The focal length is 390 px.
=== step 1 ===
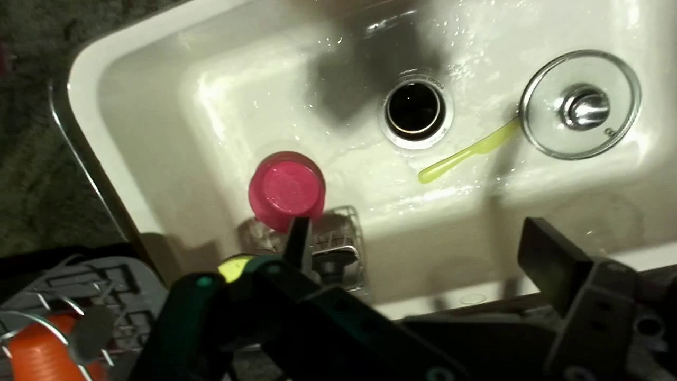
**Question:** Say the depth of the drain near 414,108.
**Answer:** 0.583 meters

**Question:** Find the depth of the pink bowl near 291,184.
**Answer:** 0.620 meters

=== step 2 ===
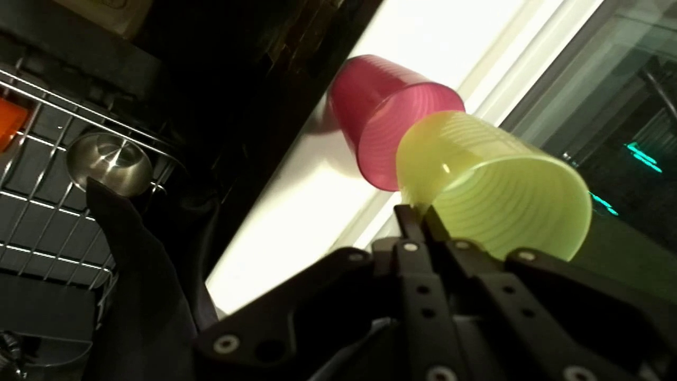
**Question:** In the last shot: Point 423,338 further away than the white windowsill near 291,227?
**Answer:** no

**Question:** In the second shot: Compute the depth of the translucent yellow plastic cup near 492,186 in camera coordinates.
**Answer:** 0.196 meters

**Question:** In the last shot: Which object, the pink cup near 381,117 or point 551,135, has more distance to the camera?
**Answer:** point 551,135

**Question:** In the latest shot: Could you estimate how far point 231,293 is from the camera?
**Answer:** 0.389 meters

